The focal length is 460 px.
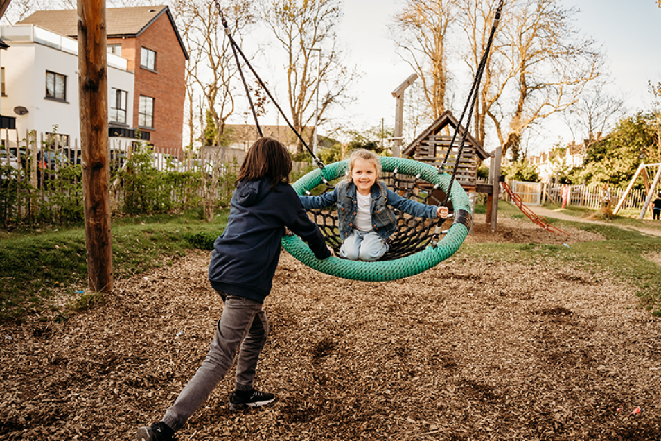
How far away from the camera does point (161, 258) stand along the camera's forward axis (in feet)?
19.3

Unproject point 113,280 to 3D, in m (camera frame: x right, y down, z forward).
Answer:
(-2.10, 0.58, 4.44)

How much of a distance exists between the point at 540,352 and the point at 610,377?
0.53 metres

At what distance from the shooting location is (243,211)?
2291mm

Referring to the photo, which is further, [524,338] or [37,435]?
[524,338]

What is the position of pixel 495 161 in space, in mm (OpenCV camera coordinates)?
(3975, -1408, 11031)

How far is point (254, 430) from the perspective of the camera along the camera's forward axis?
260 cm

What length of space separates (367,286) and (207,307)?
2.02m

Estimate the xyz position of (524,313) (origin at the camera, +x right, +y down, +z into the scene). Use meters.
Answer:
(2.01, 0.97, 4.75)

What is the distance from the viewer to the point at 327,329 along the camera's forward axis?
4.08m

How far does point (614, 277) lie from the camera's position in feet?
20.3

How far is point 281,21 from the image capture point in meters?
18.8

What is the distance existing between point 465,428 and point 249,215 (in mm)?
1789

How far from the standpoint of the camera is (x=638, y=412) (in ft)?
9.62

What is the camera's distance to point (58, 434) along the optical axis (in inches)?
95.6

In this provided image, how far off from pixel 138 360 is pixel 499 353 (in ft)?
9.24

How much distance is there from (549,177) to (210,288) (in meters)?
24.1

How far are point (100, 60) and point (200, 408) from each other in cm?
286

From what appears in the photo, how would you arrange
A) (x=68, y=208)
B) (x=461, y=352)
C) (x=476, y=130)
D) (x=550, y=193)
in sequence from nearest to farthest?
(x=461, y=352)
(x=68, y=208)
(x=476, y=130)
(x=550, y=193)

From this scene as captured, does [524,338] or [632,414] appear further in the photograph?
[524,338]

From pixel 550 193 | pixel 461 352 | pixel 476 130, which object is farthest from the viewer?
pixel 550 193

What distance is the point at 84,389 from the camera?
2.89 m

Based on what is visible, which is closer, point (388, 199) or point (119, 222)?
point (388, 199)
